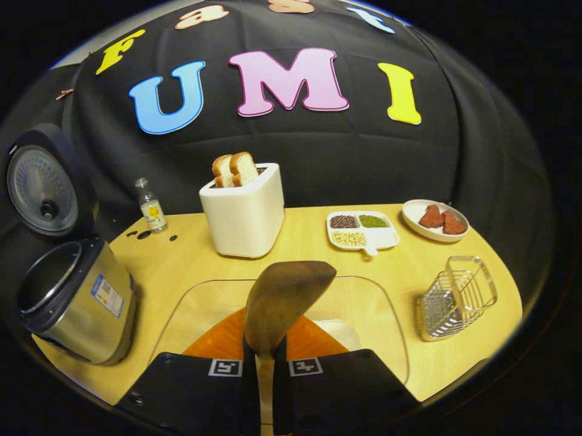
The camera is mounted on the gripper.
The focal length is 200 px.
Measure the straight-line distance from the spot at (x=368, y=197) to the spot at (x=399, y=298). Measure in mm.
Roughly 509 mm.
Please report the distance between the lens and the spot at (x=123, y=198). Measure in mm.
It's roughly 602 mm from the lens.
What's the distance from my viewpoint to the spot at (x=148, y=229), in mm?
Looks like 524 mm.
